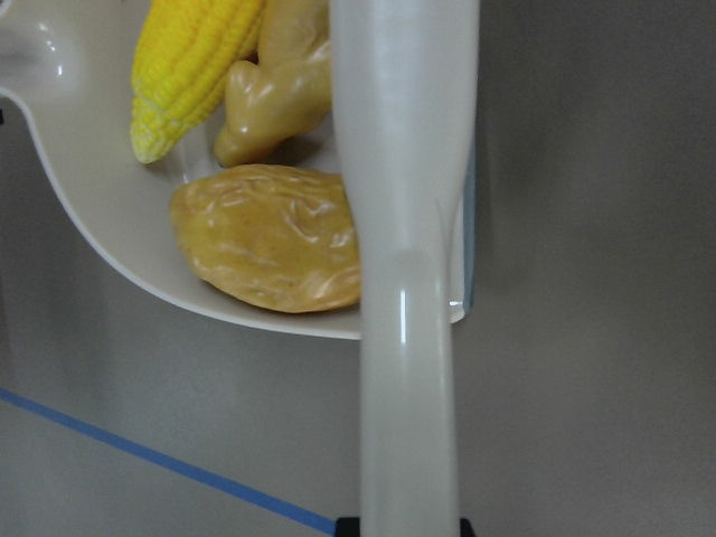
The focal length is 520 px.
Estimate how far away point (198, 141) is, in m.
0.254
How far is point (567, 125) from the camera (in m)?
0.189
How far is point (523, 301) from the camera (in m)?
0.210
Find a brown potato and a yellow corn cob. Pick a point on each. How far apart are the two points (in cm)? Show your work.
Brown potato: at (264, 232), depth ≈ 19.7 cm
Yellow corn cob: at (192, 39), depth ≈ 20.5 cm
Gap across the image ≈ 8.3 cm
Depth gap = 20.5 - 19.7 = 0.8 cm
Total distance = √(gap across the image² + depth gap²) = √(8.3² + 0.8²) = 8.3 cm
